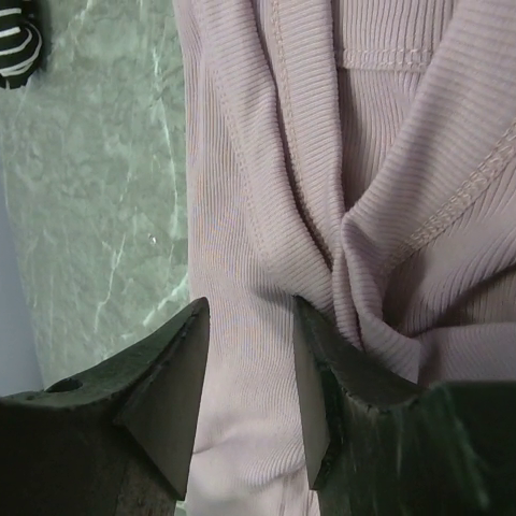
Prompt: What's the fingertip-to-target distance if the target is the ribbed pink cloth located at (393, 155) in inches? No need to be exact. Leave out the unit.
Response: 3

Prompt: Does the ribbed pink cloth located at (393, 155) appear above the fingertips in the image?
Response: yes

